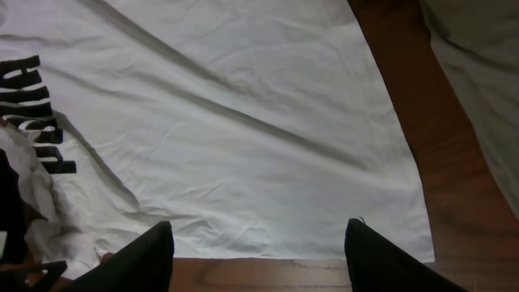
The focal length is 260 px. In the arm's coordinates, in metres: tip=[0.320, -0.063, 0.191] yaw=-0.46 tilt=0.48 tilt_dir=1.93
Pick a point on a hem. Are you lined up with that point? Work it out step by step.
Hem: pixel (259, 244)
Going straight down, the gripper lands at: (325, 158)
Offset right in the picture: about -0.074 m
Offset up in the picture: about -0.112 m
Picture right, in the arm's axes = (cos(yaw), sin(yaw)) = (cos(-0.46), sin(-0.46)) = (0.896, -0.444)
Picture up, in the arm's axes = (-sin(yaw), cos(yaw)) = (0.444, 0.896)
Move = offset right * picture right + offset up * picture up = -0.074 * (0.896, -0.444) + (-0.112) * (0.444, 0.896) = (-0.116, -0.067) m
New position = tip + move = (0.320, -0.063) + (-0.116, -0.067) = (0.204, -0.130) m
Distance to move = sqrt((-0.116)^2 + (-0.067)^2) = 0.134 m
Lined up (within 0.02 m)? 0.134 >= 0.02, so no
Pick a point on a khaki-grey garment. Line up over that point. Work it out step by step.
Khaki-grey garment: pixel (478, 81)
Going straight down, the gripper lands at: (325, 158)
Offset right in the picture: about 0.126 m
Offset up in the picture: about 0.075 m
Picture right, in the arm's axes = (cos(yaw), sin(yaw)) = (cos(-0.46), sin(-0.46)) = (0.896, -0.444)
Picture up, in the arm's axes = (-sin(yaw), cos(yaw)) = (0.444, 0.896)
Move = offset right * picture right + offset up * picture up = 0.126 * (0.896, -0.444) + 0.075 * (0.444, 0.896) = (0.146, 0.011) m
New position = tip + move = (0.320, -0.063) + (0.146, 0.011) = (0.466, -0.052) m
Distance to move = sqrt(0.146^2 + 0.011^2) = 0.146 m
Lined up before moving (within 0.02 m)? 0.146 >= 0.02, so no
